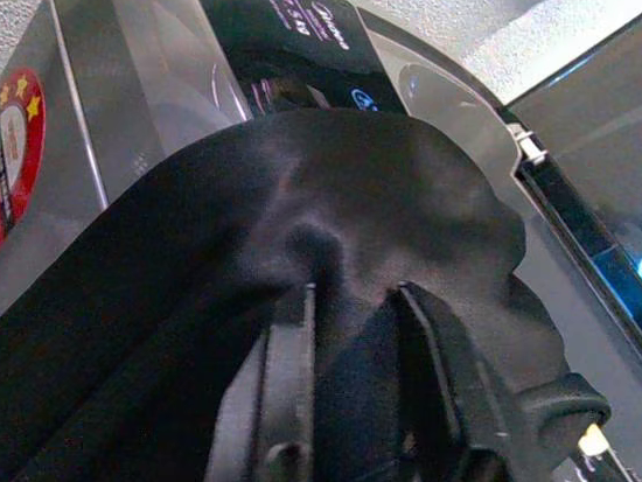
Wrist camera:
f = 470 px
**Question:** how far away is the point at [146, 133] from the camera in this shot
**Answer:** Close to 14.8 cm.

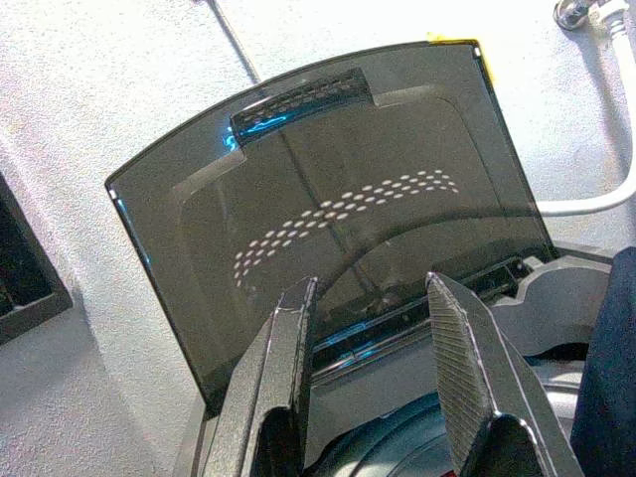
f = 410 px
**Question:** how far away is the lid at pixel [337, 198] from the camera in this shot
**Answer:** Close to 42.7 cm.

